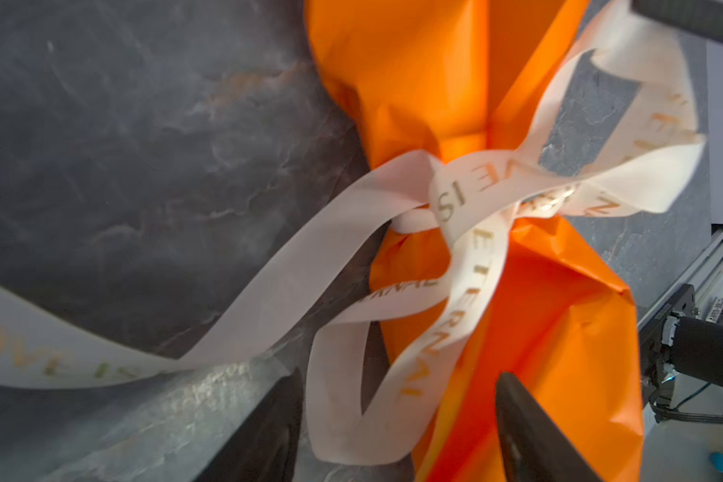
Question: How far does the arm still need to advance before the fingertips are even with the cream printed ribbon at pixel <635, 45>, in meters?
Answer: About 0.073m

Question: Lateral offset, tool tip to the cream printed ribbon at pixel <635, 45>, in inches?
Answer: Right: 3.7in

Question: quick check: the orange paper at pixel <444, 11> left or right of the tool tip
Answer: Right

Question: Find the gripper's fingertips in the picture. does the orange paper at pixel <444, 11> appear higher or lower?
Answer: Higher

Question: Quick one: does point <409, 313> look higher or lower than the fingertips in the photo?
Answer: Higher

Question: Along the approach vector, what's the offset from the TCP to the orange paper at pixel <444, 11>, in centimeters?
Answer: About 5.5cm

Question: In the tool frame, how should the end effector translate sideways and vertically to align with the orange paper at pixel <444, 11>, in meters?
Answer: Right: 0.018m, then up: 0.093m

